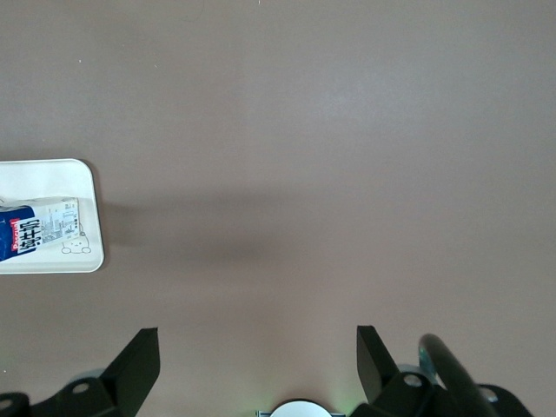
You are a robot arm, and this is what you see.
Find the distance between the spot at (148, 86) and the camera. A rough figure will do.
580 millimeters.
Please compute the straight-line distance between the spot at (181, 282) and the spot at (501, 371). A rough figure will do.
647 millimeters.
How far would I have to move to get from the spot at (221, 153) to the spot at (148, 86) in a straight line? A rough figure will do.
169 millimeters.
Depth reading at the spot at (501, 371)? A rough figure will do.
649 millimeters.
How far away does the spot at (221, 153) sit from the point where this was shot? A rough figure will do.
596 millimeters.
